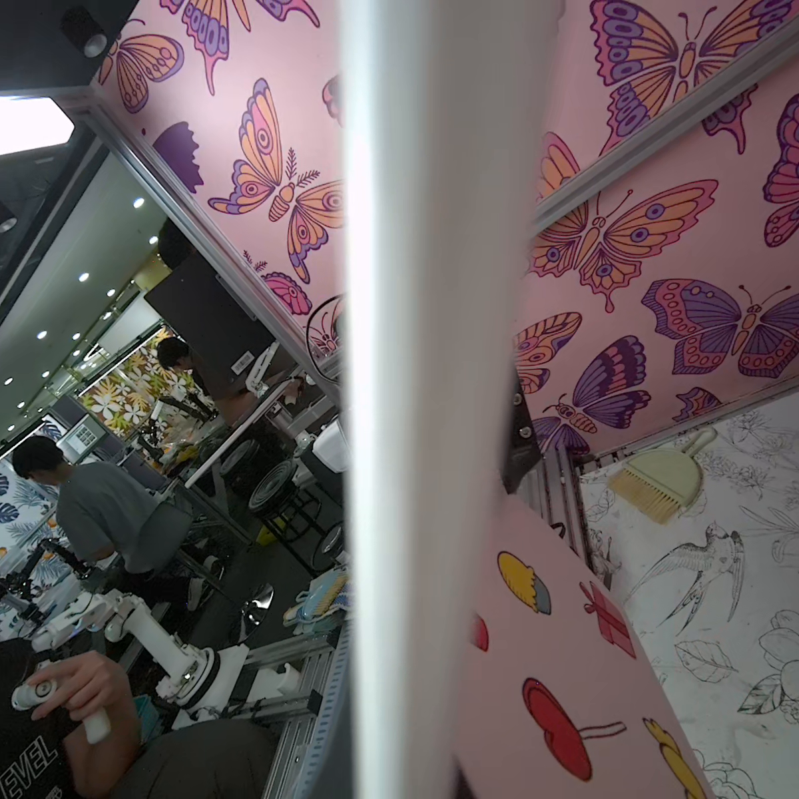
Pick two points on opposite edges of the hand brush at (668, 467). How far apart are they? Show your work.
Actual size ≈ 9.9 cm
Edge pixels: (654, 448), (693, 501)
Apparent size = √((693 - 654)² + (501 - 448)²) = 66 px
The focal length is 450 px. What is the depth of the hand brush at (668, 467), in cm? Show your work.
Distance = focal length × actual size / apparent size = 450 × 9.9 / 66 = 67.5 cm
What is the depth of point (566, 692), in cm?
8.2
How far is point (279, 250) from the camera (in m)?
0.763
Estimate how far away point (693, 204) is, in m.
0.601
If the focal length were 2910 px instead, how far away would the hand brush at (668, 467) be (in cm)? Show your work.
Distance = focal length × actual size / apparent size = 2910 × 9.9 / 66 = 436.5 cm
